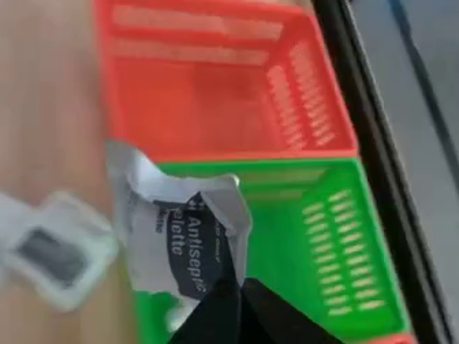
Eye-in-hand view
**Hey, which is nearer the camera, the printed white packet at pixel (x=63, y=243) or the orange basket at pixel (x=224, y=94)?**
the printed white packet

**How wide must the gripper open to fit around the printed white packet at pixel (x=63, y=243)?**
5.2 cm

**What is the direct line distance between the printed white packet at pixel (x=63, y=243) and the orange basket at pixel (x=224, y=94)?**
15.9 cm

